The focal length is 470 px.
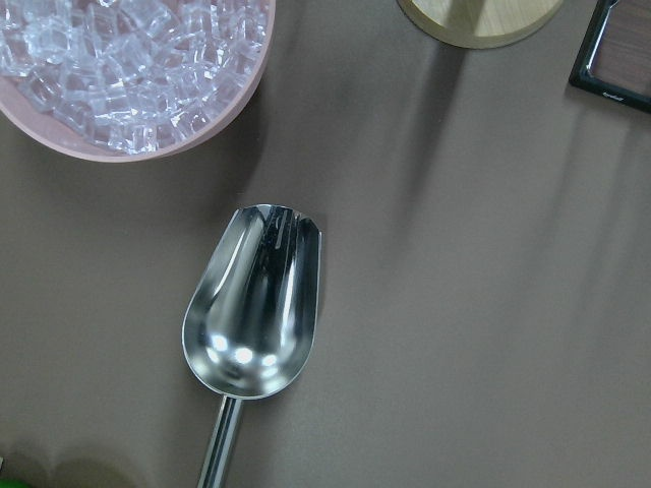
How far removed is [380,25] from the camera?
0.38 metres

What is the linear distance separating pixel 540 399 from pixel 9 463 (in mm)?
451

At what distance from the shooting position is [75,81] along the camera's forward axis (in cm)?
32.1

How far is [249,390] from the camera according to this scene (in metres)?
0.35

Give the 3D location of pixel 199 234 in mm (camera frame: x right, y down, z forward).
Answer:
(-105, -7, 390)

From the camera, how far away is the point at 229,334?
0.36 meters

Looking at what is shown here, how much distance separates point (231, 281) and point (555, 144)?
0.28 meters

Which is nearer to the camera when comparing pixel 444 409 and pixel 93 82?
pixel 93 82

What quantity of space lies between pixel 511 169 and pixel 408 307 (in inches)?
5.48

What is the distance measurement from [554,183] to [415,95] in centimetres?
13.3

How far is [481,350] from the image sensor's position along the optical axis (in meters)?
0.38

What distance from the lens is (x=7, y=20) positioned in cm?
30.6

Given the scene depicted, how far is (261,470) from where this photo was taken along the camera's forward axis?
39.4 centimetres

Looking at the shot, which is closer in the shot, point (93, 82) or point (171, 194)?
point (93, 82)

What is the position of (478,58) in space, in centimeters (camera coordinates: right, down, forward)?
(12.2, -14.8, 37.8)

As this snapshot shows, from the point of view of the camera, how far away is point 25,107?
12.35 inches

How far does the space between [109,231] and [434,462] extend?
13.04 inches

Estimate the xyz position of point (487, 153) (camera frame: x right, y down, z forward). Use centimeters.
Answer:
(13.0, -7.2, 38.0)

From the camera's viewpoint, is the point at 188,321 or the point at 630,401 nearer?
the point at 188,321

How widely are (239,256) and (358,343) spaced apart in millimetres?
121

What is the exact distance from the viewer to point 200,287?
0.36 metres
